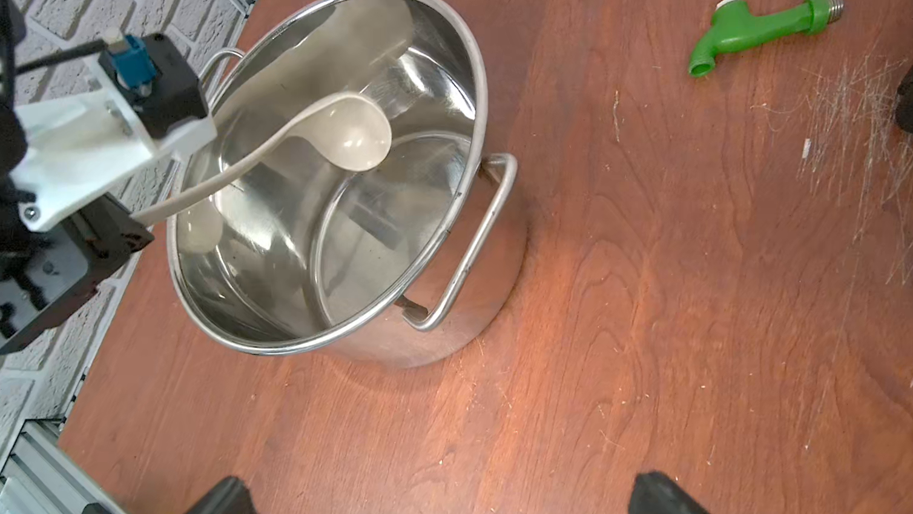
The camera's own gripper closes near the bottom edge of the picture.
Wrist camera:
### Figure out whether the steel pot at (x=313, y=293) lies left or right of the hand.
left

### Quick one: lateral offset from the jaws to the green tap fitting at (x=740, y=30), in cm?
right: 25.0 cm

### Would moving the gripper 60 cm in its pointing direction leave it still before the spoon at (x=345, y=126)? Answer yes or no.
no

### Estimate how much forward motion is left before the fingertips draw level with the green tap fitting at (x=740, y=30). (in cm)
approximately 33.6 cm

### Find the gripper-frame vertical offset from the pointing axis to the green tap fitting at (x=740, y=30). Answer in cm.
up: 10.2 cm

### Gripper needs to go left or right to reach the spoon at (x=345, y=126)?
left

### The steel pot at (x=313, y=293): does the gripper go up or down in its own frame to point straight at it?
down

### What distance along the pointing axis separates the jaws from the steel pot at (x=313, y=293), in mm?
approximately 321 mm

